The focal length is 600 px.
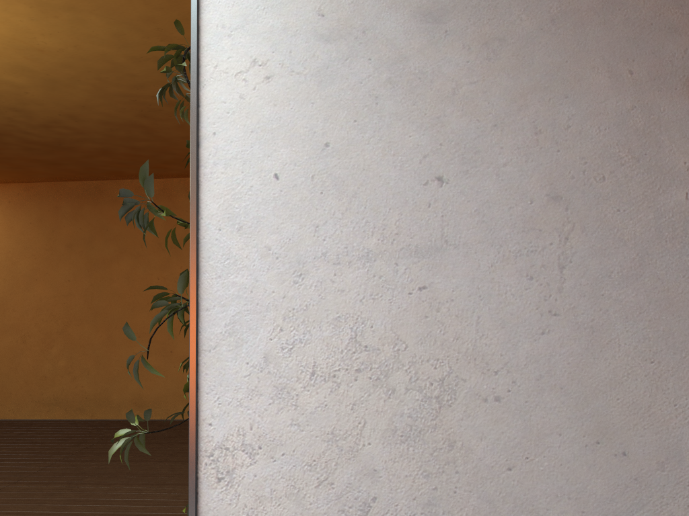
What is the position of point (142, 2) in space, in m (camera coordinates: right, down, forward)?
(-1.06, -1.35, 3.14)

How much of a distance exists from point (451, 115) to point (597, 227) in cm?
47

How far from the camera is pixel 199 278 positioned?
1.58m

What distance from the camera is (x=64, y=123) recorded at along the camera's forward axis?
205 inches

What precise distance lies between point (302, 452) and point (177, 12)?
8.68ft

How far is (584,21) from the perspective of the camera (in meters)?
1.55

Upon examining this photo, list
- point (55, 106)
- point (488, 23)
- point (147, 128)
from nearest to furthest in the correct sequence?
1. point (488, 23)
2. point (55, 106)
3. point (147, 128)

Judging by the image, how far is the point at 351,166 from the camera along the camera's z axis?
1.57 metres

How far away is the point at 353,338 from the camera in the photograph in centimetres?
154

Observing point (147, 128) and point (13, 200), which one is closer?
point (147, 128)

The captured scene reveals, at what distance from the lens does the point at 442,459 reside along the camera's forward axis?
1501 mm

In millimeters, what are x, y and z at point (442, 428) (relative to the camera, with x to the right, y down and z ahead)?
(247, 431, 1506)

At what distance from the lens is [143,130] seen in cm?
545

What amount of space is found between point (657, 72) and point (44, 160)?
6494mm

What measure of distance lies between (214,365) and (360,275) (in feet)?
1.48

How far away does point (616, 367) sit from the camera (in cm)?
148

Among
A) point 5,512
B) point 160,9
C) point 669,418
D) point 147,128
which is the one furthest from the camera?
point 147,128

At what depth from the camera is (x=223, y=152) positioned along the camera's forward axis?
160 cm

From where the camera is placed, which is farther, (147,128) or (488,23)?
(147,128)

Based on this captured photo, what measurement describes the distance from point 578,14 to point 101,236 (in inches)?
277

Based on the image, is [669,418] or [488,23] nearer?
[669,418]

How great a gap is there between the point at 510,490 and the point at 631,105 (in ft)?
3.35

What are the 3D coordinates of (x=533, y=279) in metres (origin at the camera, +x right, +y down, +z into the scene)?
(0.48, 0.05, 1.52)
